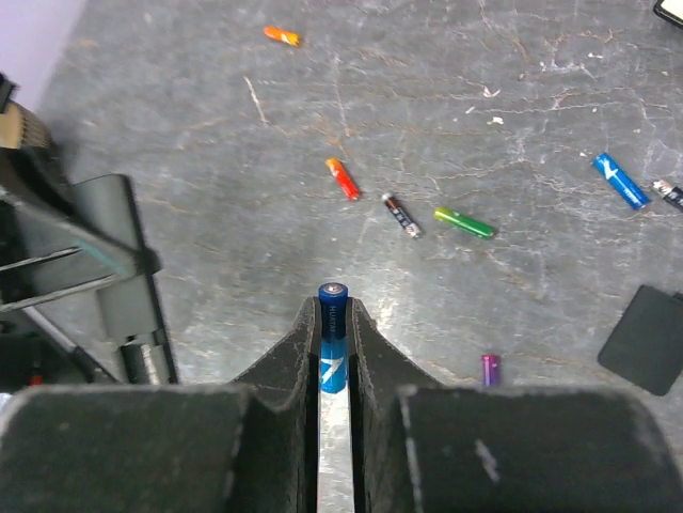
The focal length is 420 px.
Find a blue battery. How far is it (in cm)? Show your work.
Position in the image: (615, 175)
Edges: (598, 157), (643, 206)
Size in the image = √((643 − 598)² + (206 − 157)²) = 67 px
True size ≈ 4.2 cm
Distance from the camera = focal length × true size / size in the image = 420 × 4.2 / 67 = 26.3 cm
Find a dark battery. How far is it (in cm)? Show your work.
Position in the image: (411, 229)
Edges: (383, 194), (418, 236)
Size in the image = √((418 − 383)² + (236 − 194)²) = 55 px
True size ≈ 4.4 cm
Distance from the camera = focal length × true size / size in the image = 420 × 4.4 / 55 = 33.6 cm
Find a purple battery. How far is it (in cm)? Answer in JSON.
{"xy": [489, 360], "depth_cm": 27.4}
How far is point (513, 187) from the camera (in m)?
0.298
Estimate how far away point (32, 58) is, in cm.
60.1
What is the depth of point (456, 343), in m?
0.293
